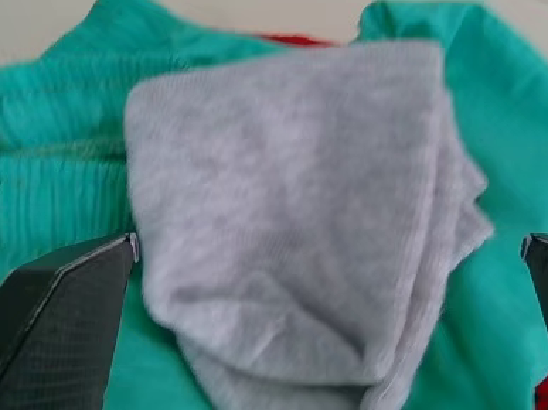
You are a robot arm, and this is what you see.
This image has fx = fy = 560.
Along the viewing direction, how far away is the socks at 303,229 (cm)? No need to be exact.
The depth is 14 centimetres.
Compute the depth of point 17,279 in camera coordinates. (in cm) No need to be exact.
Estimated at 7 centimetres.
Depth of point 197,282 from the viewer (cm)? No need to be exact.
Looks like 13 centimetres.
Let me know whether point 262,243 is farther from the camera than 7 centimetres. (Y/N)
Y
